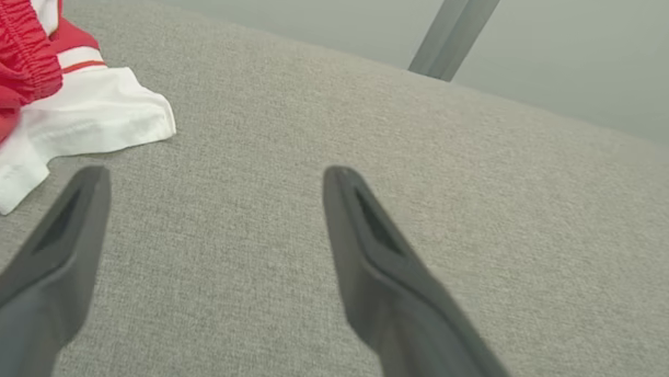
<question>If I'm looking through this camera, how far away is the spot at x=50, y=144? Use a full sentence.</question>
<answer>The depth at the spot at x=50, y=144 is 251 mm.</answer>
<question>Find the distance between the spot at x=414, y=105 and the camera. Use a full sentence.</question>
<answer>The picture puts the spot at x=414, y=105 at a depth of 464 mm.</answer>
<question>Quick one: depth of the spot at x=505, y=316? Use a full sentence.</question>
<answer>Measured from the camera, the spot at x=505, y=316 is 307 mm away.</answer>
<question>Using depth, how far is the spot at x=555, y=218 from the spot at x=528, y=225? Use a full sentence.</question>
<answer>A string stretched from the spot at x=555, y=218 to the spot at x=528, y=225 would measure 31 mm.</answer>
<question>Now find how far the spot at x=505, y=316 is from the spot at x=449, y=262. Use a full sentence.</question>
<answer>The Euclidean distance from the spot at x=449, y=262 to the spot at x=505, y=316 measures 37 mm.</answer>
